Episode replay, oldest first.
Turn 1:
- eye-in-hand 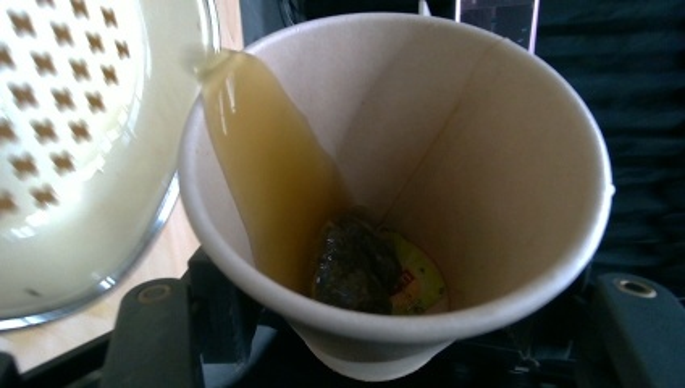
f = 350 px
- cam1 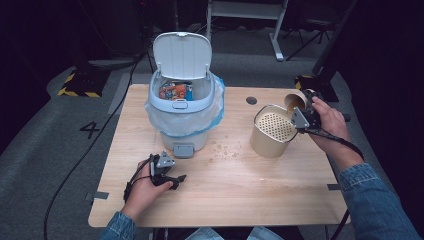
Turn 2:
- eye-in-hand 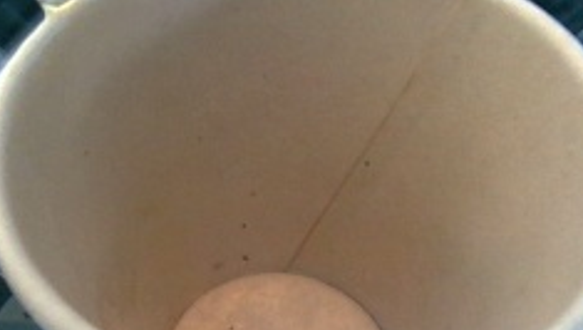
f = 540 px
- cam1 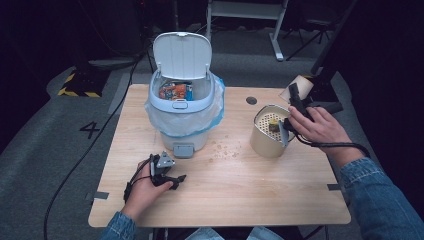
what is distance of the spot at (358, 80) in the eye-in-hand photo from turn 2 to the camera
8.4 centimeters.

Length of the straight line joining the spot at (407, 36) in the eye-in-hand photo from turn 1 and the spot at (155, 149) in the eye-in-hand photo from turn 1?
10.8 centimeters.

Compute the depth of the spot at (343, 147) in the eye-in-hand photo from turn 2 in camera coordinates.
9.2 centimeters.

